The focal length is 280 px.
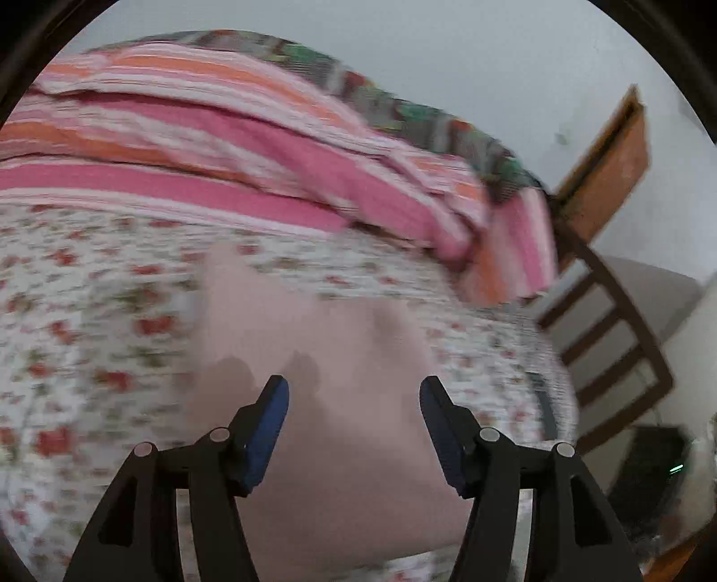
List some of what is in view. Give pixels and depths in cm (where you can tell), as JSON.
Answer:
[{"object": "small pale pink garment", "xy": [287, 323], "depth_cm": 28.4}, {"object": "floral bedsheet", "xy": [90, 323]}]

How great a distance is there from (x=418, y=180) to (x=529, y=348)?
45.2 cm

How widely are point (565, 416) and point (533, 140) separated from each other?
98.1 cm

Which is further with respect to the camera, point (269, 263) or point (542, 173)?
point (542, 173)

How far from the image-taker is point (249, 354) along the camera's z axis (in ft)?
0.77

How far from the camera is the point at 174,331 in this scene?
201 millimetres

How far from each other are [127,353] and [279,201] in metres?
0.34

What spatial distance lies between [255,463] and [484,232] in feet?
2.08

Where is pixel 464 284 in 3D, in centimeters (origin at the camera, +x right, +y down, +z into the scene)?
(24.7, -6.0, 58.0)

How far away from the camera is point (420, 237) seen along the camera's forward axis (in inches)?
21.91

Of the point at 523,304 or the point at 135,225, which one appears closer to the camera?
the point at 135,225

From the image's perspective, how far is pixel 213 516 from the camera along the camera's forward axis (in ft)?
0.15

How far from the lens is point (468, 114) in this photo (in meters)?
0.59

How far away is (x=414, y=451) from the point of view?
244 mm

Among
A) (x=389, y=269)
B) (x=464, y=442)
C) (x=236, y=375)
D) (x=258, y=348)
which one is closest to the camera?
(x=464, y=442)

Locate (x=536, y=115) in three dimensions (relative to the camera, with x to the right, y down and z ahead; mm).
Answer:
(670, -724, 649)

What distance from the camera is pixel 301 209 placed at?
434mm

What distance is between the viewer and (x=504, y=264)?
50.7 cm
